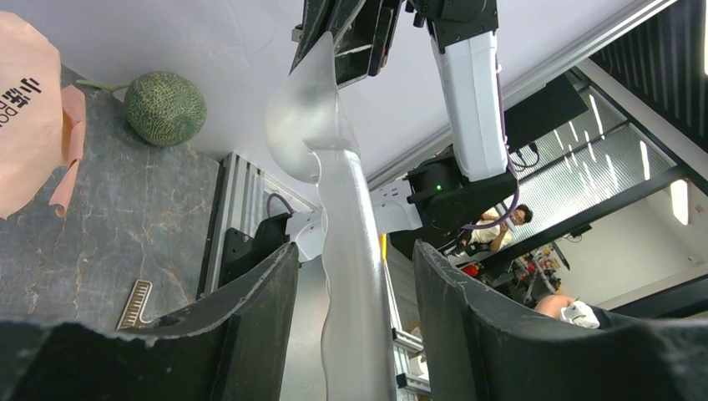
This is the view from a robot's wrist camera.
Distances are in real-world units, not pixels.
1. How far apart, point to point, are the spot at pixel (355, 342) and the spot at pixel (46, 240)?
~0.466 m
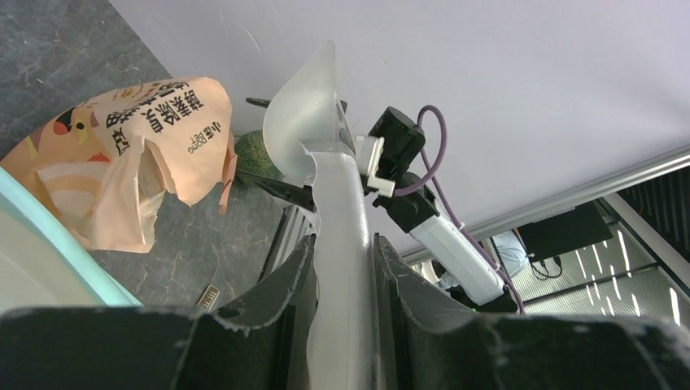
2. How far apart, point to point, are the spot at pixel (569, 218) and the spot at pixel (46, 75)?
~1.148 m
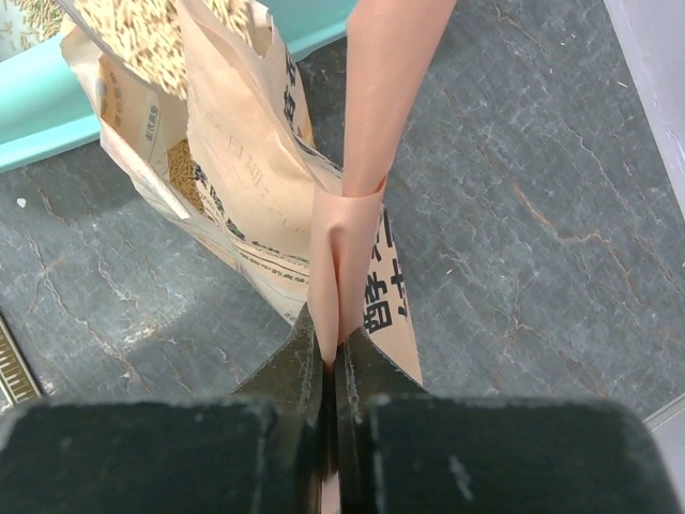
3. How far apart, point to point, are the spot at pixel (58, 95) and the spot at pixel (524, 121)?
~0.384 m
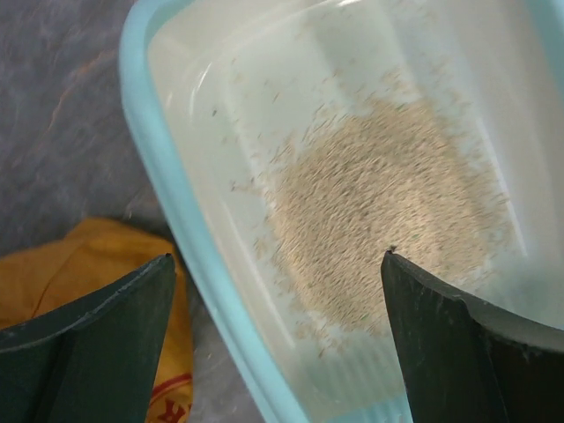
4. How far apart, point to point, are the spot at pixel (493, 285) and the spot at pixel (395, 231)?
~0.125 m
